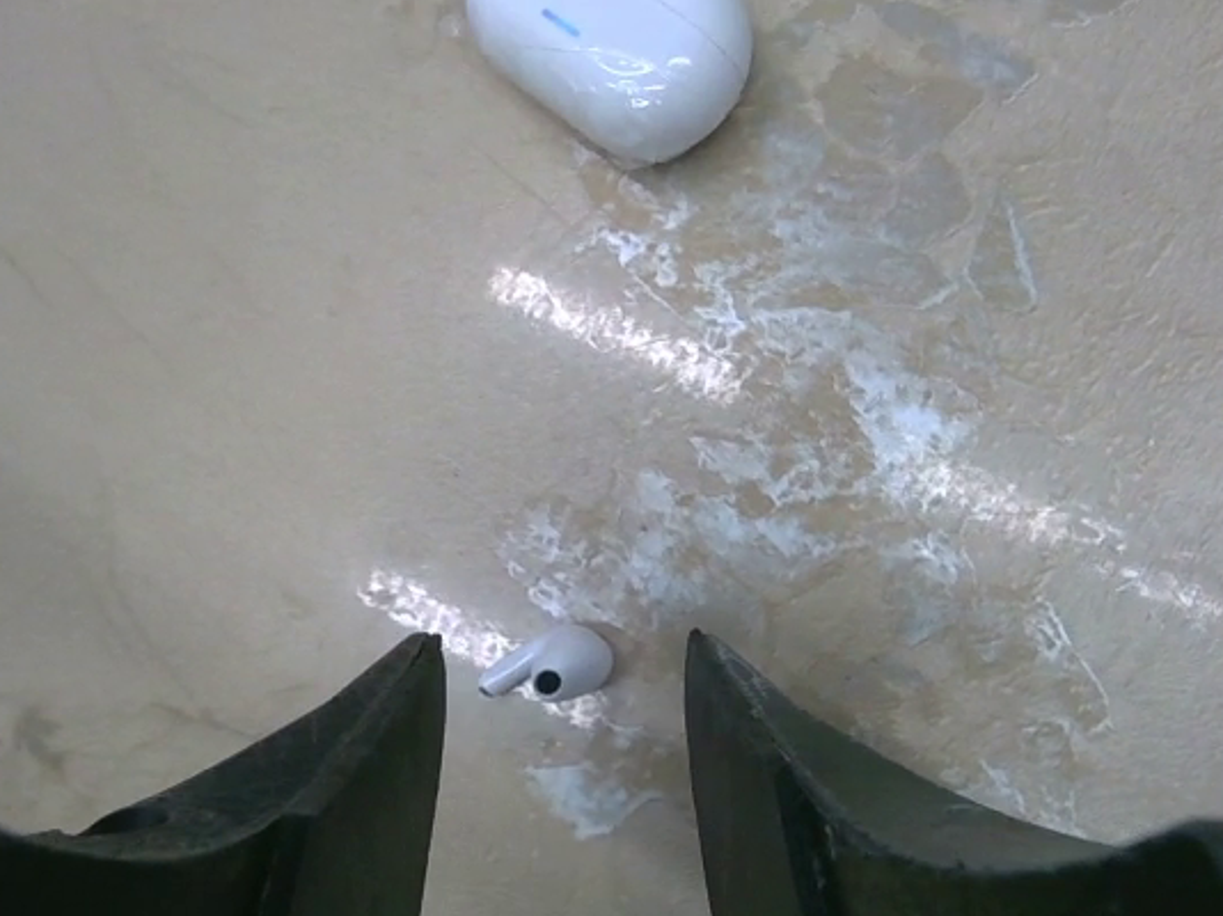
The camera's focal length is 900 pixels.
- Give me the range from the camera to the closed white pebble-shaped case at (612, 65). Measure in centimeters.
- That's 17.4 cm.
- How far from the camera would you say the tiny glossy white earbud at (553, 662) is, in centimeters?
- Looks like 18.6 cm.
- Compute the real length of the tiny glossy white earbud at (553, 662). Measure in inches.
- It's 1.0 in long.
